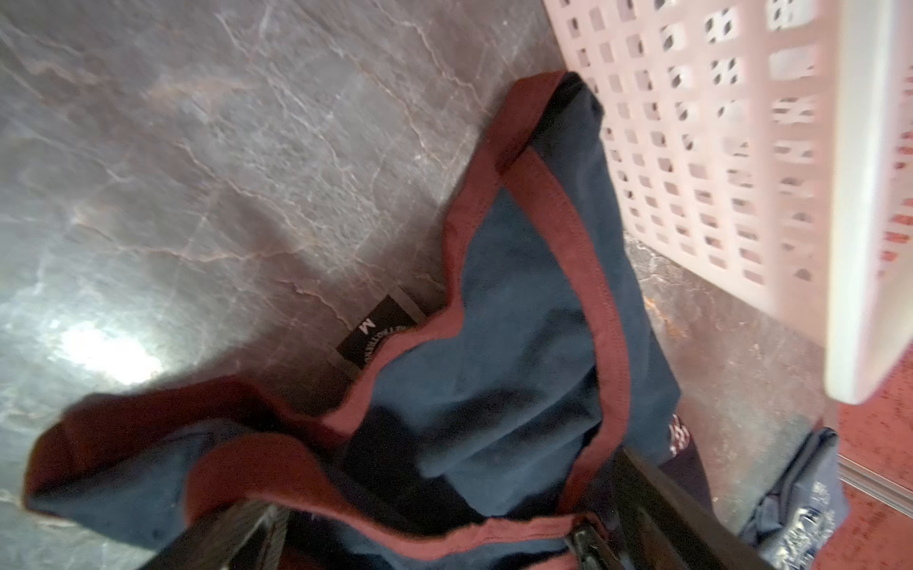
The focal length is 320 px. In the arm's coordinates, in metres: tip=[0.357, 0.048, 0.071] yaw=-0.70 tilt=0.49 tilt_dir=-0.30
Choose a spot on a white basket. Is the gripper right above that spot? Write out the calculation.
White basket: at (756, 98)
Going straight down, the gripper lands at: (393, 368)
Error right in the picture ≈ 0.072 m
Error up in the picture ≈ 0.095 m
Picture right, in the arm's axes = (cos(yaw), sin(yaw)) = (cos(-0.70), sin(-0.70)) = (0.765, -0.644)
Picture up, in the arm's axes = (-sin(yaw), cos(yaw)) = (0.644, 0.765)
Move = error right × picture right + error up × picture up = 0.072 × (0.765, -0.644) + 0.095 × (0.644, 0.765) = (0.116, 0.026) m
Target = tip + move = (0.357, 0.048) + (0.116, 0.026) = (0.473, 0.074) m
Distance to move = √(0.116² + 0.026²) = 0.119 m
Lined up (within 0.02 m)? 0.119 ≥ 0.02, so no
